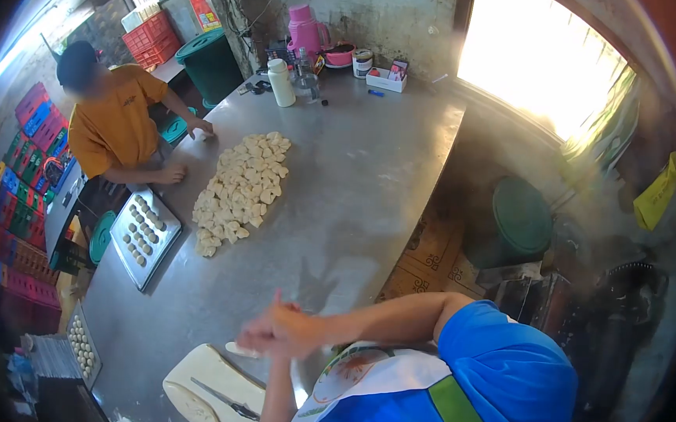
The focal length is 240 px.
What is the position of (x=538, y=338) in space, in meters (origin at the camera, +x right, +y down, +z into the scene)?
(0.209, 0.127, 0.155)

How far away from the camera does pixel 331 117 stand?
1.014 m

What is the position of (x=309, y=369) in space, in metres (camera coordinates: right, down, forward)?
(-0.079, 0.451, 0.577)

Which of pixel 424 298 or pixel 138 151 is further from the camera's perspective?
pixel 138 151

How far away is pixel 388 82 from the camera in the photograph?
1.057 meters

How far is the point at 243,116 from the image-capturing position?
3.597 feet

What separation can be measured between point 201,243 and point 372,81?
1.040 metres

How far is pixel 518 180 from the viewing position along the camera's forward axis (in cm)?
106.9

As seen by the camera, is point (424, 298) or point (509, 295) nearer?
point (424, 298)

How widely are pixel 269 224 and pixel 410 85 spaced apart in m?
0.945

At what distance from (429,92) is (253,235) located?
1058mm

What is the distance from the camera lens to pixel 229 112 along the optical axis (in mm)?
1116

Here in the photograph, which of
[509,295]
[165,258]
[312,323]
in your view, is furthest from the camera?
[509,295]

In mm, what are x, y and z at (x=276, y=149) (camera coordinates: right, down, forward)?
(-236, -239, 888)

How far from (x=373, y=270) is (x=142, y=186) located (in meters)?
1.119

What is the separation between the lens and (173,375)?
1.738ft

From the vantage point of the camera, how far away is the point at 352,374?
30.1cm

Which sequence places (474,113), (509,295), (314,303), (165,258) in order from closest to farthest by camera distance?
(314,303) < (165,258) < (509,295) < (474,113)

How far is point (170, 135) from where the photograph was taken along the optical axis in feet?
5.180

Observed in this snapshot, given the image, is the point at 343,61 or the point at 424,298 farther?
the point at 343,61

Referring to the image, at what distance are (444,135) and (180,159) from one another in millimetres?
1184

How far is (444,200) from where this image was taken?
4.687 ft

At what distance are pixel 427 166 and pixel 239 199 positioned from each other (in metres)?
0.703
